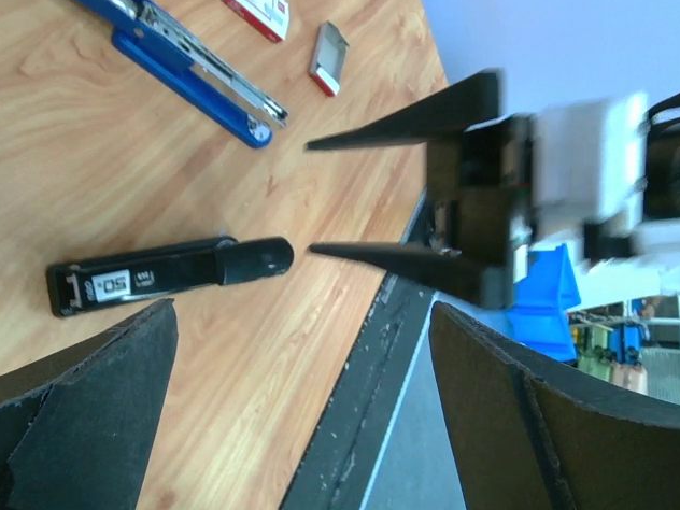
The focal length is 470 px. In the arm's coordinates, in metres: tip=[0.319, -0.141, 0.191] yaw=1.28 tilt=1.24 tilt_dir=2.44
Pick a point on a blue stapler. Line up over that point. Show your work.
Blue stapler: pixel (163, 47)
Where the gripper would land: (76, 316)
Offset right in the image ≈ 0.039 m
Offset up in the image ≈ 0.179 m
Image right, in the arm's axes = (cos(yaw), sin(yaw)) = (cos(1.28), sin(1.28)) = (0.287, 0.958)
Image up, in the arm's axes = (-sin(yaw), cos(yaw)) = (-0.958, 0.287)
Move = offset right × image right + offset up × image up = 0.039 × (0.287, 0.958) + 0.179 × (-0.958, 0.287) = (-0.160, 0.089) m
Target = tip + move = (0.319, -0.141) + (-0.160, 0.089) = (0.159, -0.052) m
Length of the move = √((-0.160)² + 0.089²) = 0.183 m
Lined up before the move (within 0.02 m)? 0.183 ≥ 0.02, so no
